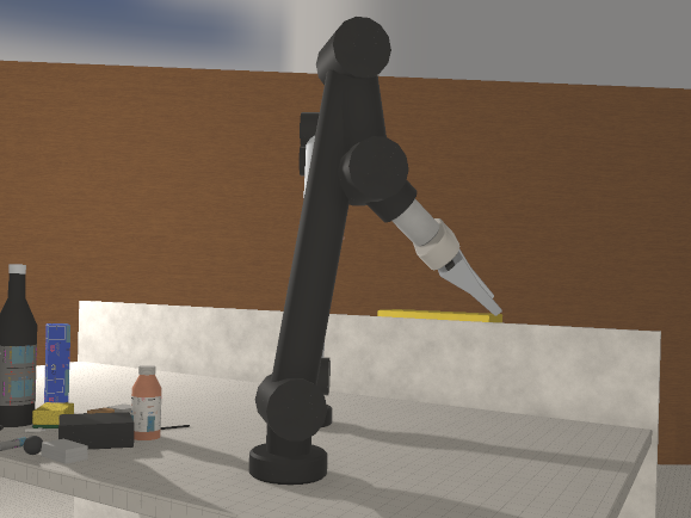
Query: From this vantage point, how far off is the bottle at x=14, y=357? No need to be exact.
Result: 1.2 meters
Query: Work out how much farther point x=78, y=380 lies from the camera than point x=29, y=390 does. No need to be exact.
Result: 0.6 meters
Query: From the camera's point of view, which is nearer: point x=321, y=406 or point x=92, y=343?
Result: Point x=321, y=406
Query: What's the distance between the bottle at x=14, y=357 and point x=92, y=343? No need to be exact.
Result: 1.0 meters
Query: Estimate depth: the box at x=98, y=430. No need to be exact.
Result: 1.1 meters
